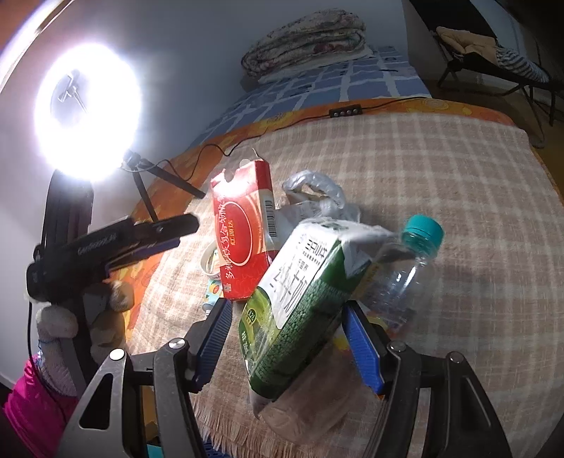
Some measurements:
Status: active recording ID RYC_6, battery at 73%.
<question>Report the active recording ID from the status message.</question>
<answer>RYC_6</answer>
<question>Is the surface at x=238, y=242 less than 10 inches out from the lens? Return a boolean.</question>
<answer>true</answer>
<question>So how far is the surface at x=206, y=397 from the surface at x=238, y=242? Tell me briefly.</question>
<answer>Looks like 7 inches.</answer>
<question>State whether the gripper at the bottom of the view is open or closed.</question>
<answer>The gripper is open, with a wide gap between its two dark fingers.</answer>
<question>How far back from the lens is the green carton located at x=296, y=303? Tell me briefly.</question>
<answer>4 inches from the camera.</answer>
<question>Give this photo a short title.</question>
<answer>Robot gripper over packages and a bottle</answer>
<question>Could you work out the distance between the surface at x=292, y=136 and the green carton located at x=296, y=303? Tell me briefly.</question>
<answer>About 14 inches, straight-line.</answer>
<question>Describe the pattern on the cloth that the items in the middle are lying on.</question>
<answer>The cloth has a plaid pattern of pale lines on a beige-brown background.</answer>
